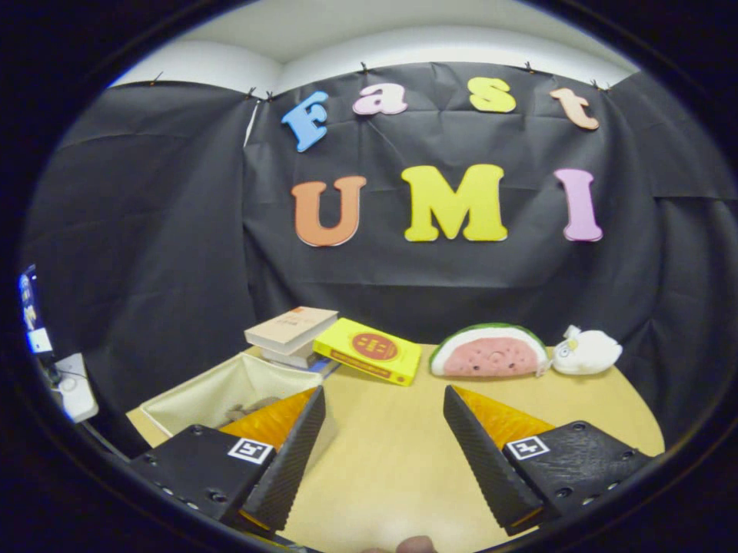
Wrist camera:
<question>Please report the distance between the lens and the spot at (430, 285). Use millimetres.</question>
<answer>Roughly 847 mm.</answer>
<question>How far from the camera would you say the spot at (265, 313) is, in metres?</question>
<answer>Roughly 1.130 m.</answer>
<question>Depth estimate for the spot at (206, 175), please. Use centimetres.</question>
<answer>Roughly 82.8 cm.</answer>
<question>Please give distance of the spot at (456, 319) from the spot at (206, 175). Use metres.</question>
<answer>Roughly 1.251 m.</answer>
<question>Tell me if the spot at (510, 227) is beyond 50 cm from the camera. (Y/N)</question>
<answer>Y.</answer>
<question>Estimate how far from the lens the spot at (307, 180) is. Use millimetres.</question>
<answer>Roughly 957 mm.</answer>
